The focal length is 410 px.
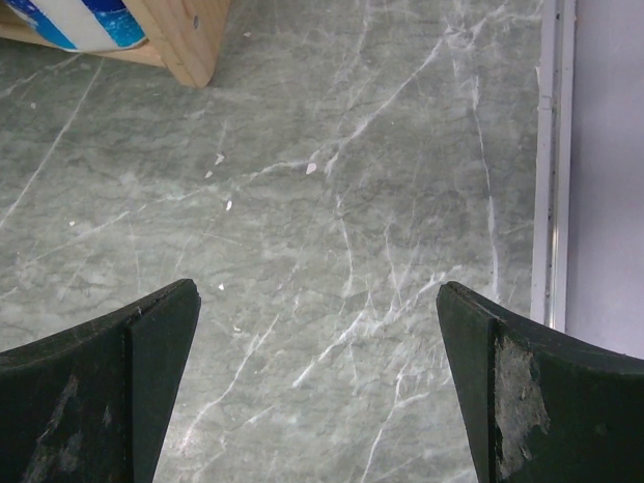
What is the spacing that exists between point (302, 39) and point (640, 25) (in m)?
0.276

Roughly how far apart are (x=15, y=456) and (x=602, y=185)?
40.2 cm

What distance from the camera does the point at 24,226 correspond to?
13.29 inches

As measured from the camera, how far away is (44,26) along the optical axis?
0.838ft

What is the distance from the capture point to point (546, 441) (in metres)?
0.078

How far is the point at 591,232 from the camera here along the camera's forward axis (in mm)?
342

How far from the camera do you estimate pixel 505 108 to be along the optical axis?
0.354 metres

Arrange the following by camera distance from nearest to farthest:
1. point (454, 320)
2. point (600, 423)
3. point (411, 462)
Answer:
point (600, 423), point (454, 320), point (411, 462)

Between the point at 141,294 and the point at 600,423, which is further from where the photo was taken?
the point at 141,294

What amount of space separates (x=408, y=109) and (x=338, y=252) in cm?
13.9

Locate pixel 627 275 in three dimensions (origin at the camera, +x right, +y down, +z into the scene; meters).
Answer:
(0.234, 0.026, 0.302)

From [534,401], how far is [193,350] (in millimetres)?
292

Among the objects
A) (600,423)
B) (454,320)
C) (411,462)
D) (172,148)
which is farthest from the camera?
(172,148)

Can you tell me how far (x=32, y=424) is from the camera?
6.6 cm

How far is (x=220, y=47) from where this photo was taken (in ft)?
1.169

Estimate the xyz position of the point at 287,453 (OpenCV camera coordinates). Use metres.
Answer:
(-0.027, 0.167, 0.321)

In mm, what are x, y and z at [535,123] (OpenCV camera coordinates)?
(189, -104, 353)

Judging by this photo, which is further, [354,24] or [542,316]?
[354,24]

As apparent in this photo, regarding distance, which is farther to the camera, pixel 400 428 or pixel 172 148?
pixel 172 148

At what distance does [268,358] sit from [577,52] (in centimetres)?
38.8

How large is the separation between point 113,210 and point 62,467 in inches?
11.79

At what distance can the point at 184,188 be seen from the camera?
0.342 meters

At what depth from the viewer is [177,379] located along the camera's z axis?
5.14 inches
